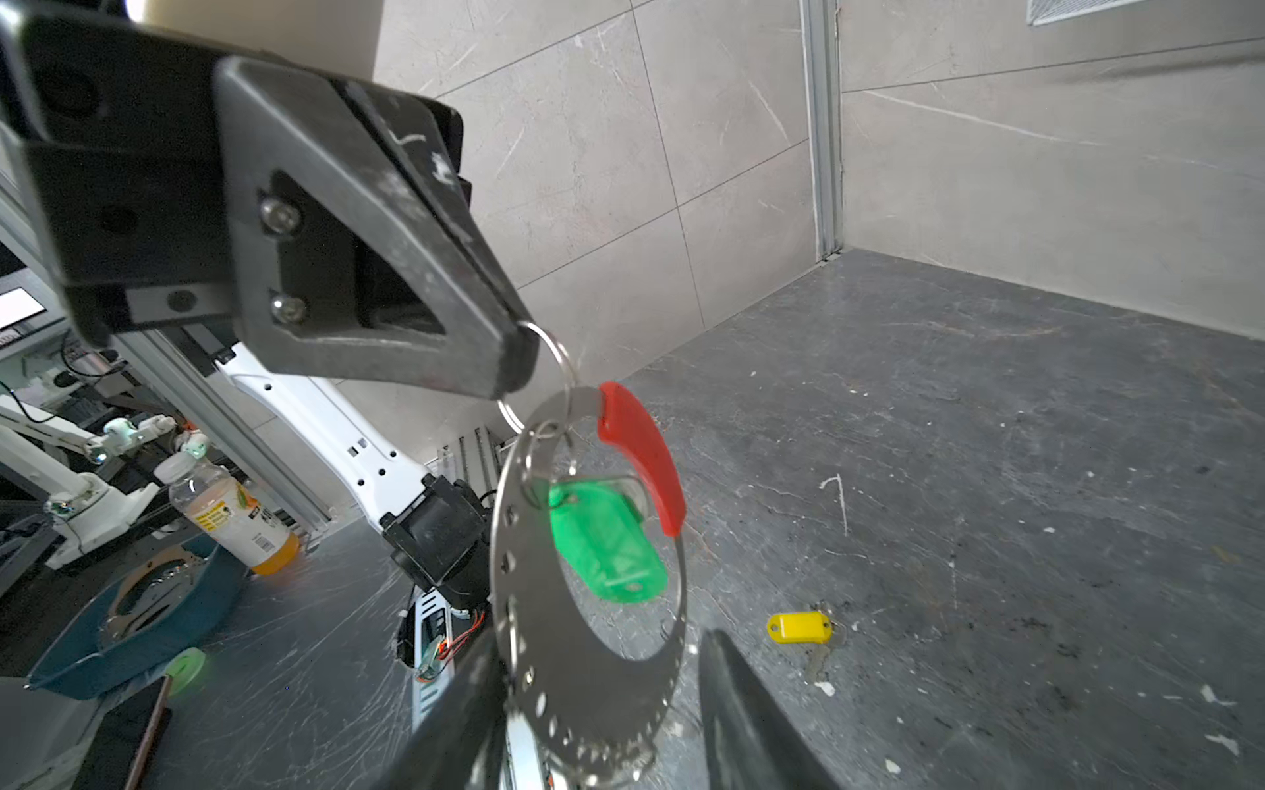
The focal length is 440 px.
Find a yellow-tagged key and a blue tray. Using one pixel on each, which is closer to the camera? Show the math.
Yellow-tagged key: pixel (801, 627), depth ~ 35.6 cm
Blue tray: pixel (155, 646), depth ~ 57.4 cm
Compare the depths: 35.6 < 57.4
Answer: yellow-tagged key
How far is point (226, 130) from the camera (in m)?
0.092
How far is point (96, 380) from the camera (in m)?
0.704
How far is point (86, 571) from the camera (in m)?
0.924
